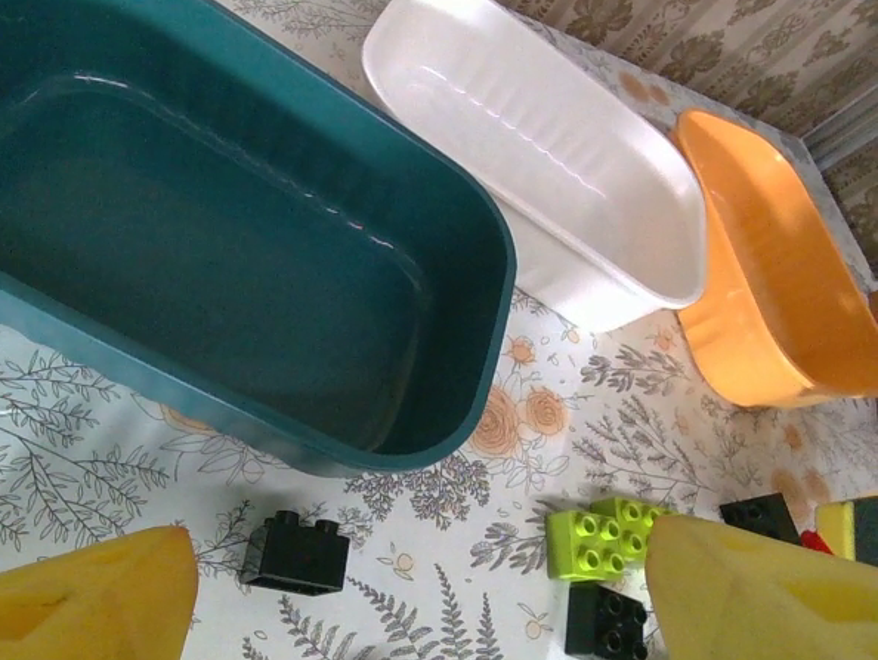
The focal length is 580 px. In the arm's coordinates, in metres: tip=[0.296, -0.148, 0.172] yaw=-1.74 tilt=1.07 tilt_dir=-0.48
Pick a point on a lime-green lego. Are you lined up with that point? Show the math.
Lime-green lego: pixel (580, 537)
Spot straight below the gripper: (220, 623)
Gap right in the picture ≈ 0.163 m
Gap up in the picture ≈ 0.041 m
Picture right, in the arm's axes = (cos(yaw), sin(yaw)) = (cos(-1.74), sin(-1.74)) = (-0.168, -0.986)
Picture up, in the arm's axes = (-sin(yaw), cos(yaw)) = (0.986, -0.168)
Move = gap right × picture right + gap up × picture up = 0.163 × (-0.168, -0.986) + 0.041 × (0.986, -0.168) = (0.013, -0.168) m
Goal = tip + move = (0.296, -0.148) + (0.013, -0.168) = (0.309, -0.316) m
Distance to move = √(0.013² + (-0.168)²) = 0.169 m
Lined up (within 0.02 m)? 0.169 ≥ 0.02, so no
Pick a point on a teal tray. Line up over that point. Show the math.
Teal tray: pixel (166, 199)
Spot straight below the gripper: (220, 623)
Gap right in the picture ≈ -0.056 m
Gap up in the picture ≈ 0.179 m
Picture right, in the arm's axes = (cos(yaw), sin(yaw)) = (cos(-1.74), sin(-1.74)) = (-0.168, -0.986)
Picture up, in the arm's axes = (-sin(yaw), cos(yaw)) = (0.986, -0.168)
Move = gap right × picture right + gap up × picture up = -0.056 × (-0.168, -0.986) + 0.179 × (0.986, -0.168) = (0.186, 0.025) m
Goal = tip + move = (0.296, -0.148) + (0.186, 0.025) = (0.482, -0.123) m
Distance to move = √(0.186² + 0.025²) = 0.188 m
Lined up already (within 0.02 m)? 0.188 ≥ 0.02, so no
